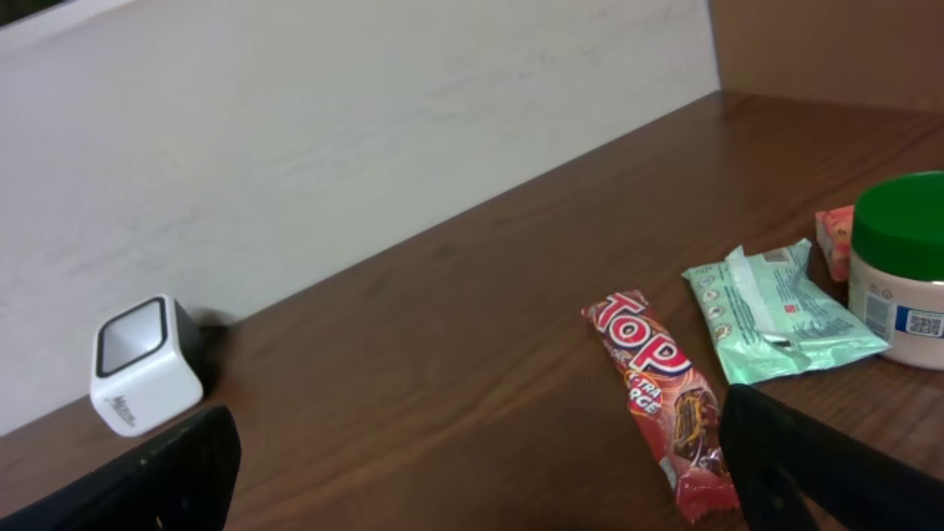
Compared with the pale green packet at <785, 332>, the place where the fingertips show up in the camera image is lower.
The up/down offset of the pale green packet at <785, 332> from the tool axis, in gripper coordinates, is 0.06 m down.
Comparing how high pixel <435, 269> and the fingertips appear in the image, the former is higher.
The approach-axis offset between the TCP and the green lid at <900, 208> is 0.14 m.
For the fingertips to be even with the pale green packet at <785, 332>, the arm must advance 0.14 m.
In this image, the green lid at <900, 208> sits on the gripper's right.
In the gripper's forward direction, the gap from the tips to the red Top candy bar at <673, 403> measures 0.11 m.
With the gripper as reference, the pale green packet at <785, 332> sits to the right.
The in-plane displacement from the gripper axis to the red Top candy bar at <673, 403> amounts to 0.10 m to the right and 0.08 m down.
